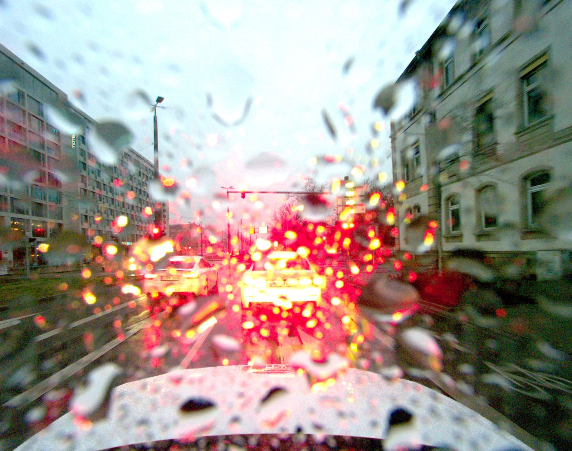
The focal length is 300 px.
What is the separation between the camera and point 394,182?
19.7 m

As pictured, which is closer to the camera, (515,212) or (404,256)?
(515,212)

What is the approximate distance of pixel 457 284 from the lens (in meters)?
9.06

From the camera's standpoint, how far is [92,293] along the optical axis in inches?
413

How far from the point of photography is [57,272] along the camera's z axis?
959 inches

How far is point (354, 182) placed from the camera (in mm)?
20294

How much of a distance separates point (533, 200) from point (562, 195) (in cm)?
145

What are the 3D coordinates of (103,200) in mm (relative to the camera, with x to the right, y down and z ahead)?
(-43738, -5924, 69307)

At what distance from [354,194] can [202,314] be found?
47.0 ft

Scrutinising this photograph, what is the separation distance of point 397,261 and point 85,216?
65406mm

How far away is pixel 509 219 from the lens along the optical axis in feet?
42.0

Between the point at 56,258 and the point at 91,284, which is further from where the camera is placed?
the point at 56,258

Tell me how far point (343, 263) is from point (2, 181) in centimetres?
5956

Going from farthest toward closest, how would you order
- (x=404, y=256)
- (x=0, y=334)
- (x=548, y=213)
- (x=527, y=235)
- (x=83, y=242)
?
(x=83, y=242)
(x=404, y=256)
(x=527, y=235)
(x=548, y=213)
(x=0, y=334)

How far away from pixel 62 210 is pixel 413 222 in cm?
6491

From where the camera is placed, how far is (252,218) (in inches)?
2863

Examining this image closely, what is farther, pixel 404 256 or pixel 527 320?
pixel 404 256

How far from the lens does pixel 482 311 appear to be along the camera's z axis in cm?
696

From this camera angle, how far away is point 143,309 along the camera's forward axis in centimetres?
799

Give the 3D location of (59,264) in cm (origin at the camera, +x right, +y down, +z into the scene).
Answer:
(-4469, 754, 5553)

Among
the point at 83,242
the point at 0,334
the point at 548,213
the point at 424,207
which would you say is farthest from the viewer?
the point at 83,242

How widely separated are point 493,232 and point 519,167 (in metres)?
2.68

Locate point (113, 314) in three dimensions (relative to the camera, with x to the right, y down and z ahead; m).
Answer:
(-4.34, 2.20, 7.08)
